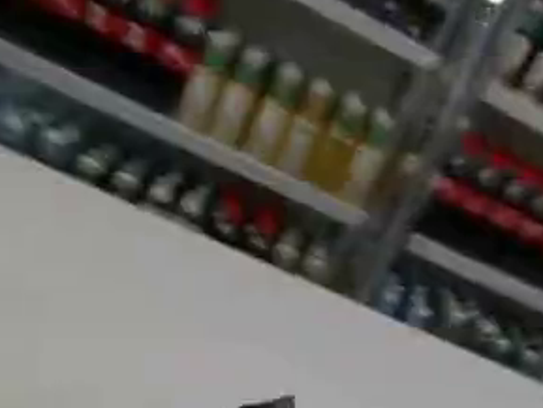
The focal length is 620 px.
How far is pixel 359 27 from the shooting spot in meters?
1.239

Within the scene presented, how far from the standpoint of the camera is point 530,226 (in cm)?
132.1

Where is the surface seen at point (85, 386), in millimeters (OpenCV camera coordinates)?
(-98, 99, 349)

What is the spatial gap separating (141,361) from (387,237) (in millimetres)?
890

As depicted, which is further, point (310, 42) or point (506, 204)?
point (310, 42)

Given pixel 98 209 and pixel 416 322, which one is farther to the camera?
pixel 416 322

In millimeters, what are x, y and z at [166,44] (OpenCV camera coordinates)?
(-194, -305, 1283)

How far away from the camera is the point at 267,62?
1322 millimetres

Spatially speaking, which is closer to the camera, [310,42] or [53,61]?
[53,61]

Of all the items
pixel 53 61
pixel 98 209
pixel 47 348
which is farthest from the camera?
pixel 53 61

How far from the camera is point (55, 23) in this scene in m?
1.288

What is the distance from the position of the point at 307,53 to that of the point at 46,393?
1312 millimetres

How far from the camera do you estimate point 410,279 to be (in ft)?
5.007

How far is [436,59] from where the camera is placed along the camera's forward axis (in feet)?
4.058

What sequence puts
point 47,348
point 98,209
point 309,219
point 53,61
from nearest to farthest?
point 47,348, point 98,209, point 53,61, point 309,219

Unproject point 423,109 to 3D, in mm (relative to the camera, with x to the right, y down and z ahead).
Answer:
(311, -192, 1249)

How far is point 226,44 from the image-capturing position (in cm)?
128.8

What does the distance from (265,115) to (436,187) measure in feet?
1.270

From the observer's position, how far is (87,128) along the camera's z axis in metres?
1.484

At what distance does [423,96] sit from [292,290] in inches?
31.36

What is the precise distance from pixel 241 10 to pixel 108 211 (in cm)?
106.4

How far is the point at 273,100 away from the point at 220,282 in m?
0.813

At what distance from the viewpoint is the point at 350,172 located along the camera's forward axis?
1.320m
